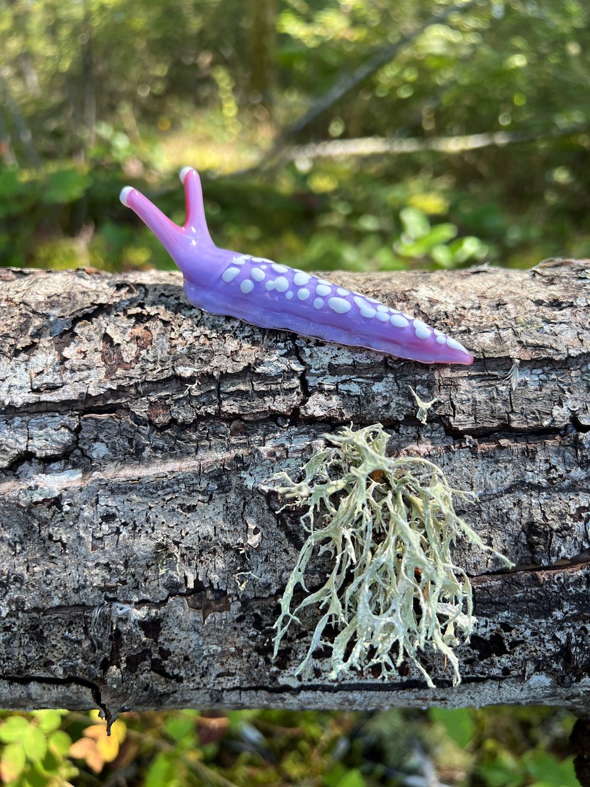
Input: open gripper how much for the glass slug sculpture?
Output: That'd be about 1.3 centimeters.
Input: How long is the glass slug sculpture, as best you can tell?
Output: Best guess, 8.0 centimeters.
Input: Tell me how far it is between the glass slug sculpture at column 283, row 290 and the pale green lichen at column 380, row 556.
Output: Approximately 5.9 centimeters.
